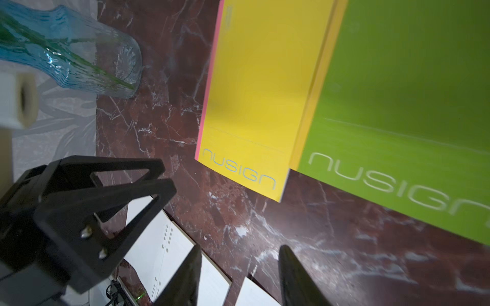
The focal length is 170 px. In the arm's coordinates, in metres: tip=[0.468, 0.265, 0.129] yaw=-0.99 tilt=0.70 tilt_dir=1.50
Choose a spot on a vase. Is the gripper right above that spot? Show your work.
Vase: at (57, 40)
Spot straight below the gripper: (300, 196)
Error right in the image ≈ -0.338 m
Error up in the image ≈ 0.201 m
Image right, in the arm's axes = (cos(yaw), sin(yaw)) = (cos(-0.99), sin(-0.99)) = (0.549, -0.836)
Image up, in the arm's axes = (-sin(yaw), cos(yaw)) = (0.836, 0.549)
Move = error right · image right + error up · image up = -0.338 · (0.549, -0.836) + 0.201 · (0.836, 0.549) = (-0.018, 0.393) m
Goal = tip + move = (0.468, 0.265) + (-0.018, 0.393) = (0.450, 0.658) m
Length of the move = √((-0.018)² + 0.393²) = 0.393 m
Lined up (within 0.02 m)? 0.393 ≥ 0.02, so no
